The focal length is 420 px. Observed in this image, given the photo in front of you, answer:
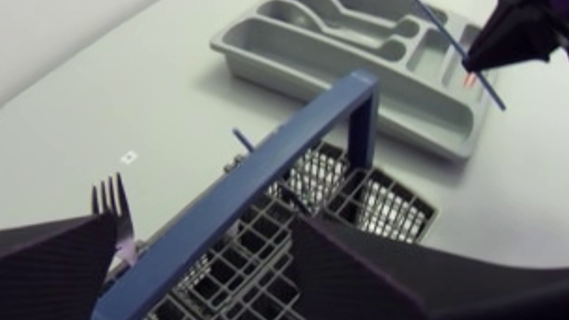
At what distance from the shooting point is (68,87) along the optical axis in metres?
0.57

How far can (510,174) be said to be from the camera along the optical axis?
45.5 cm

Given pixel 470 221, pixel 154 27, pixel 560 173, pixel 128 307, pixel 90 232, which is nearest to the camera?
pixel 90 232

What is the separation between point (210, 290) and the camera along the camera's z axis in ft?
0.85

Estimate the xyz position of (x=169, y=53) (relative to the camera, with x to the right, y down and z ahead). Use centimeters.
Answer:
(-17.7, -16.4, 62.4)

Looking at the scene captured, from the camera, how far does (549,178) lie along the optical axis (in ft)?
1.47

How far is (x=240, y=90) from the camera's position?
0.56m

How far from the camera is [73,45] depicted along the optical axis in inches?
25.44

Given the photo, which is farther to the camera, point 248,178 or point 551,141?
point 551,141

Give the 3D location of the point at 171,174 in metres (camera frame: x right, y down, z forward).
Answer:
(-0.127, 0.018, 0.468)

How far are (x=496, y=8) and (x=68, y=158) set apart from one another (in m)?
0.51

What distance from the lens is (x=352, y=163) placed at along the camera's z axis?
312mm

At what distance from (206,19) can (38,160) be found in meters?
0.37

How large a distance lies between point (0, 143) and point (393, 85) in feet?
1.78

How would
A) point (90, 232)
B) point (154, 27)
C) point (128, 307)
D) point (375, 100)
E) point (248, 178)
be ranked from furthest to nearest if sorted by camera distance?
point (154, 27) > point (375, 100) > point (248, 178) > point (128, 307) > point (90, 232)

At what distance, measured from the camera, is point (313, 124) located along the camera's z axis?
211 mm

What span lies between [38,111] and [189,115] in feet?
0.78

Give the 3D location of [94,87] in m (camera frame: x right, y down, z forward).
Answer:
(-0.279, -0.105, 0.574)

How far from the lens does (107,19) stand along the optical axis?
0.68 meters

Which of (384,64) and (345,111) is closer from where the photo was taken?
(345,111)

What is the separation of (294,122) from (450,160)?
0.32 meters

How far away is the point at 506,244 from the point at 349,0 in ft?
1.56

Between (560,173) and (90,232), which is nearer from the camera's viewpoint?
(90,232)
